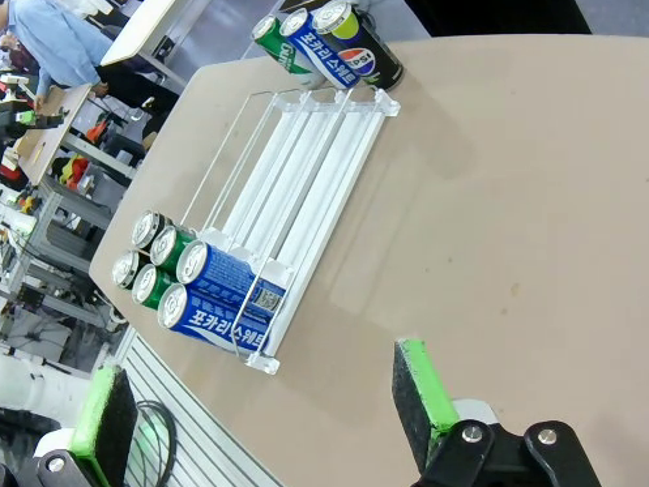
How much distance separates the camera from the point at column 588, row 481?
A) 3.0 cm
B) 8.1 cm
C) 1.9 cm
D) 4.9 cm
B
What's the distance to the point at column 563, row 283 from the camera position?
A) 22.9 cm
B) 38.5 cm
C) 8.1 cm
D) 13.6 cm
B
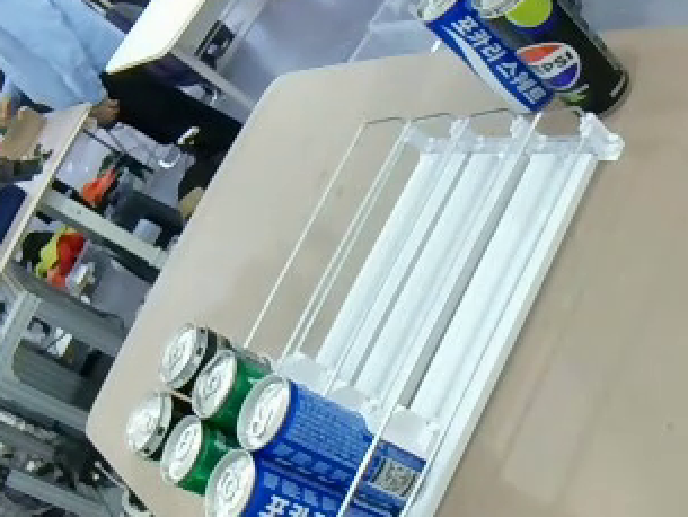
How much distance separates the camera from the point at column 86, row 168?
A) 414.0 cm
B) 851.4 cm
A
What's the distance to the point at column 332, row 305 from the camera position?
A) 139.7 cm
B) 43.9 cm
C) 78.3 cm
C
